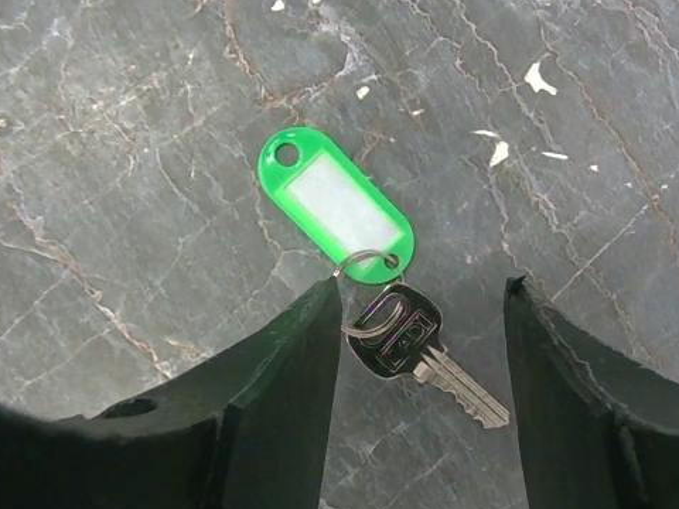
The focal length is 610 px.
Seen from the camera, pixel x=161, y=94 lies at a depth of 160 millimetres.
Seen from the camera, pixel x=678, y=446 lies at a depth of 43 millimetres.
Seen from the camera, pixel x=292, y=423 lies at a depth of 95 millimetres.
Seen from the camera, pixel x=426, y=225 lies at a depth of 168 millimetres.
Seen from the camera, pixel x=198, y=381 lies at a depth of 91 millimetres.
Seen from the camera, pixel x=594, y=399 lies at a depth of 74 millimetres.
